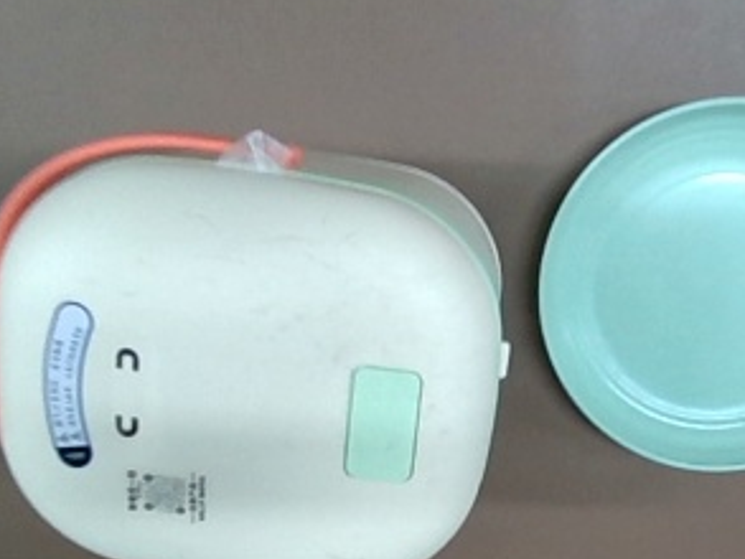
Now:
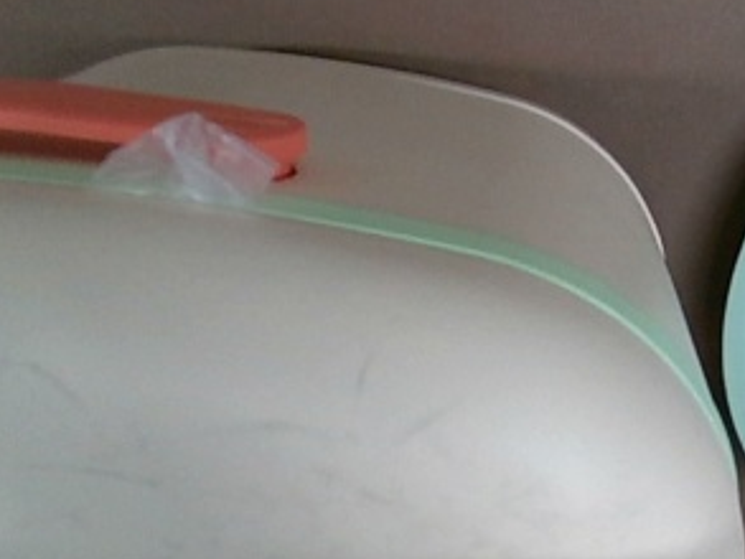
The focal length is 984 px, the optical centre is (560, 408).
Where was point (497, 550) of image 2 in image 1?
[378, 291]
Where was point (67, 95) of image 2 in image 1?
[203, 135]
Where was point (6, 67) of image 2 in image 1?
hidden
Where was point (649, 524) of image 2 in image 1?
[441, 285]
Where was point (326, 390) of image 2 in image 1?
[310, 225]
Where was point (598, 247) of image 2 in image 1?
[433, 202]
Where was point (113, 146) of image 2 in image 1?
[224, 150]
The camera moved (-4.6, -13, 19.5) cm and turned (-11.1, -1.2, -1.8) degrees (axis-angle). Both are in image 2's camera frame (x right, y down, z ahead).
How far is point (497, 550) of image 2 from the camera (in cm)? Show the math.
Match in image 1: (378, 291)
Lens distortion: small
With the camera's turn undone = (378, 291) rotated by (11.1, 1.2, 1.8) degrees = (399, 86)
Parallax in y = 86 - 550 = -464 px
Pixels from centre = 86 - 408 = -322 px
Depth = (focal length * move down - pixels from centre * move ahead) / parallax = (984 * (-13) - (-322) * 19.5) / (-464) = (-12792 - (-6279)) / (-464) = -6513 / (-464) = 14.0 cm
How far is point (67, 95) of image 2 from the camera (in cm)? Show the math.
Match in image 1: (203, 135)
Lens distortion: small
With the camera's turn undone = (203, 135) rotated by (11.1, 1.2, 1.8) degrees = (212, -94)
Parallax in y = -94 - 95 = -189 px
Pixels from centre = -94 - 408 = -502 px
Depth = (focal length * move down - pixels from centre * move ahead) / parallax = (984 * (-13) - (-502) * 19.5) / (-189) = (-12792 - (-9789)) / (-189) = -3003 / (-189) = 15.9 cm
